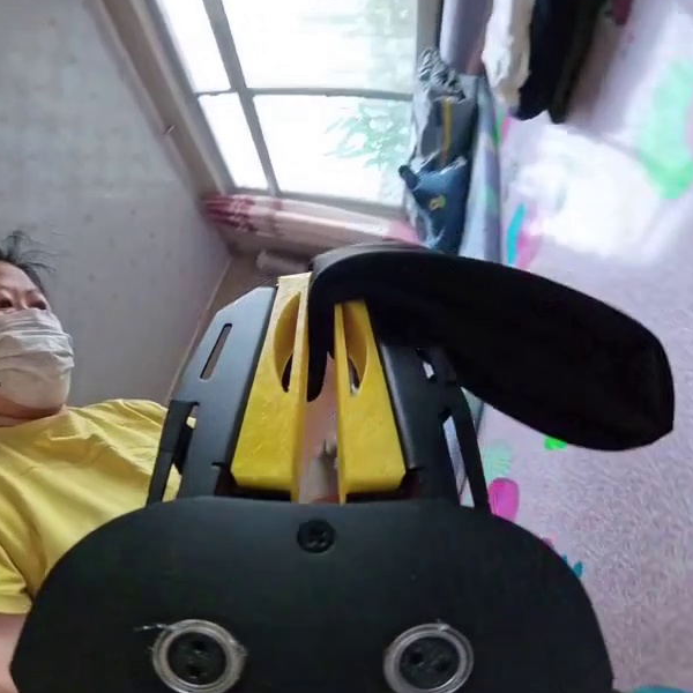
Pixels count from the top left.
which of the spot at pixel 457,107 and the spot at pixel 231,439 does the camera see from farther away
A: the spot at pixel 457,107
B: the spot at pixel 231,439
-> A: the spot at pixel 457,107
which of the spot at pixel 150,53 and the spot at pixel 393,437 does the camera see from farther away
A: the spot at pixel 150,53
B: the spot at pixel 393,437
-> A: the spot at pixel 150,53
which of the spot at pixel 360,409 and the spot at pixel 347,201 does the camera see from farther away
A: the spot at pixel 347,201
B: the spot at pixel 360,409
-> A: the spot at pixel 347,201
